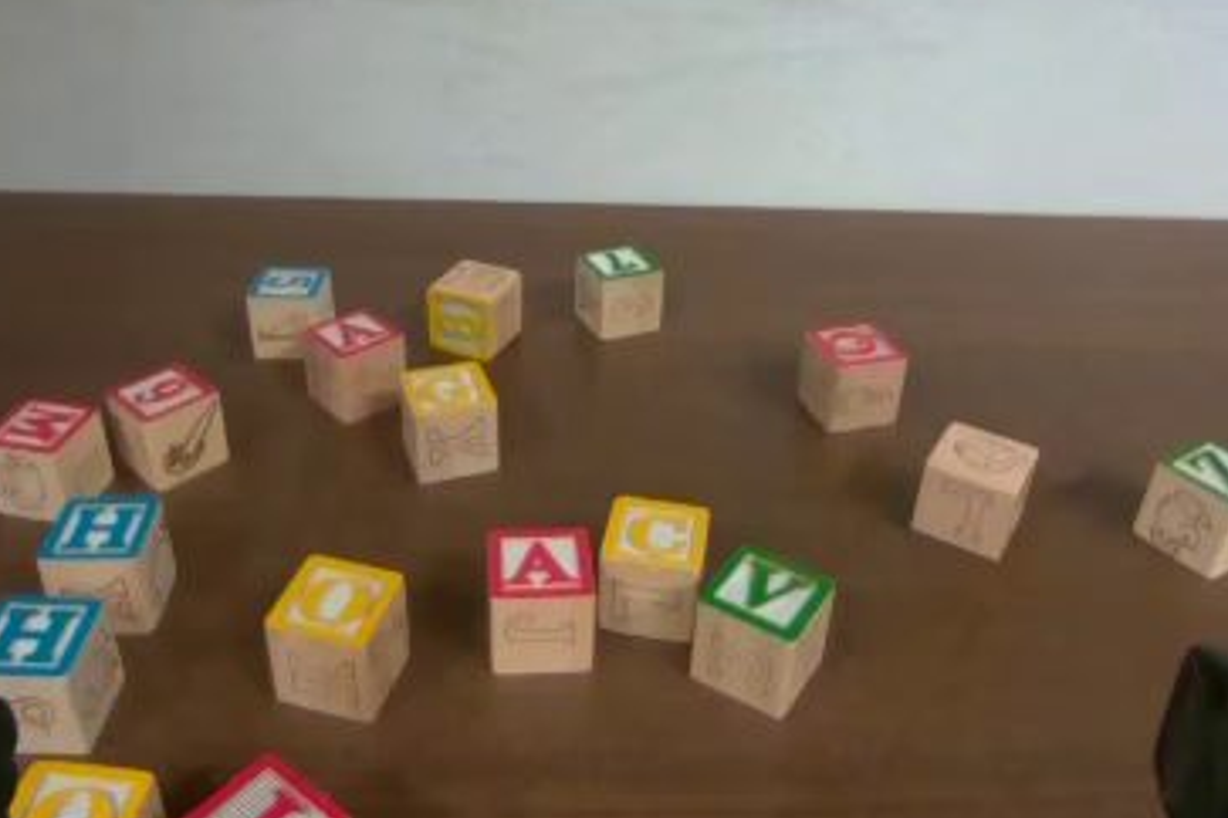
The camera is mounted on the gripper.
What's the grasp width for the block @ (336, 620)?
4.2 centimetres
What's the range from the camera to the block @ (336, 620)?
29.9 centimetres
